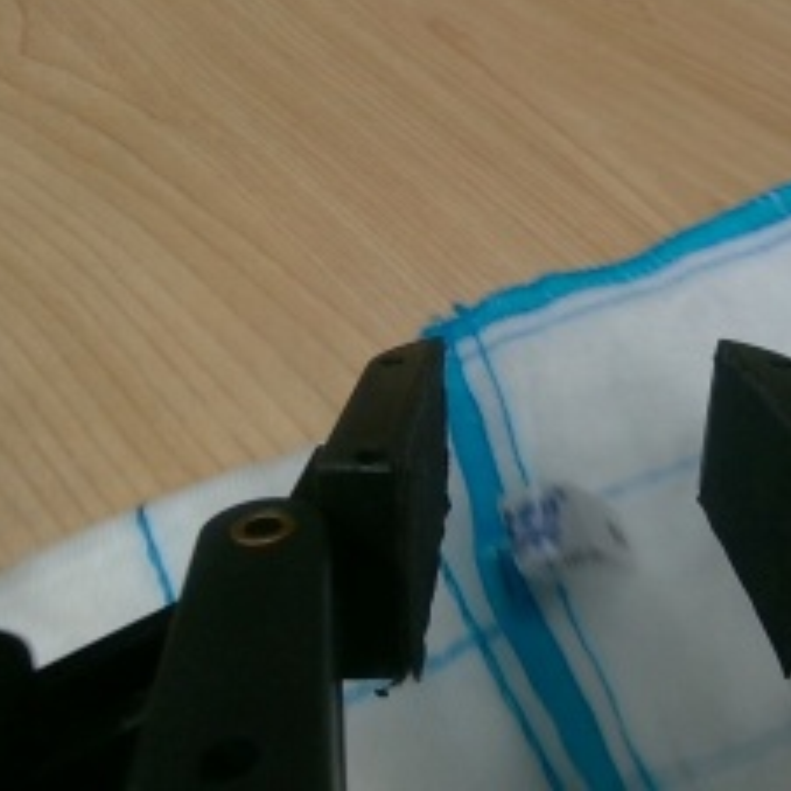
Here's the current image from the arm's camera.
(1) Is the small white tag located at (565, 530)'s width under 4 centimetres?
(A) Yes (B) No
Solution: (A)
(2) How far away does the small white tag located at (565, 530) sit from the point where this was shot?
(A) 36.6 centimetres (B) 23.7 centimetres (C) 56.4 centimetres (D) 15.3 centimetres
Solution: (D)
